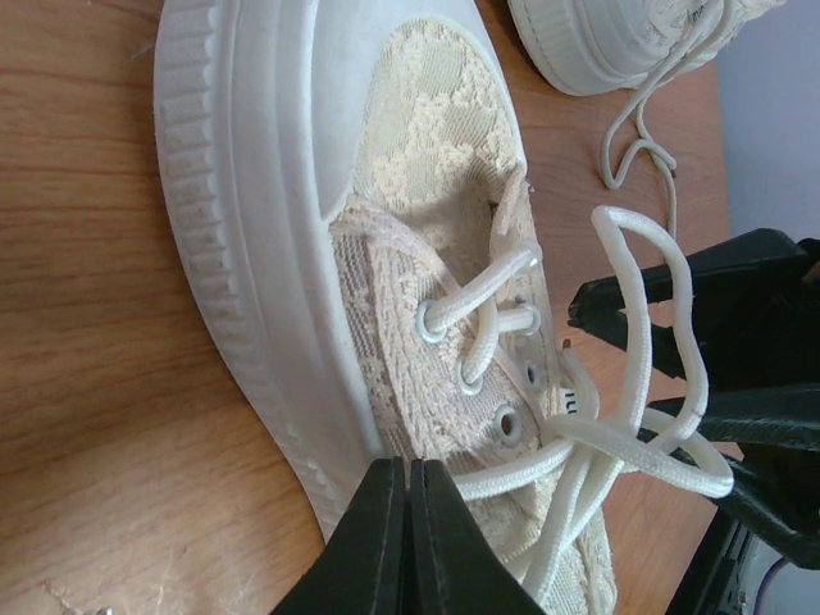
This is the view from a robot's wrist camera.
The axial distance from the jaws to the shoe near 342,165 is 0.8 inches.
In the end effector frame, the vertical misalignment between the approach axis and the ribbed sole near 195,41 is 3.1 inches up.
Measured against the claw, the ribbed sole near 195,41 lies left.
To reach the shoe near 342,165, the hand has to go left.
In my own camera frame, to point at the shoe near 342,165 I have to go up.
